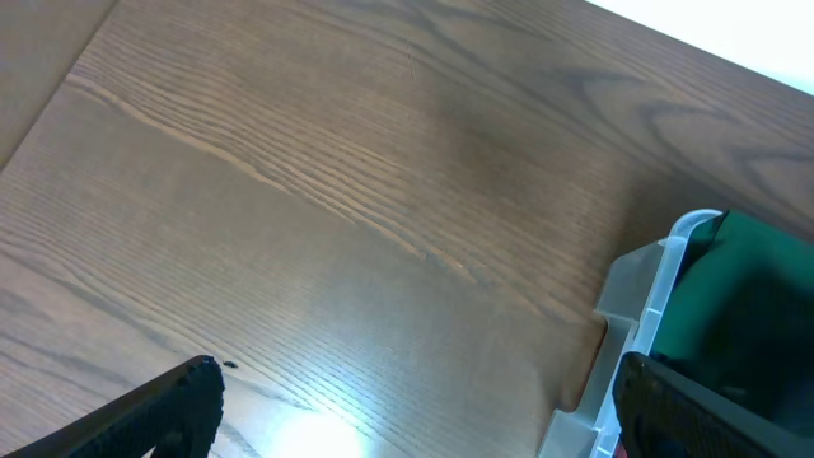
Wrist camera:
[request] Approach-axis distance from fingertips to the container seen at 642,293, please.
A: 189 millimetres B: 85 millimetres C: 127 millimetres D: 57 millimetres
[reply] A
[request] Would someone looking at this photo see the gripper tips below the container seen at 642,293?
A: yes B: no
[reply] A
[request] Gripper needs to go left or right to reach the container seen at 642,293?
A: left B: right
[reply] B
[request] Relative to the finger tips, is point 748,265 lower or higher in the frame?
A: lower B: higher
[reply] B
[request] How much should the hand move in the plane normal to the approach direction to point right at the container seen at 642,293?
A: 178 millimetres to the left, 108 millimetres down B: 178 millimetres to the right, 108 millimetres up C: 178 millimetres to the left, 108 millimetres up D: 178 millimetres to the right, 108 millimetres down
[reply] D
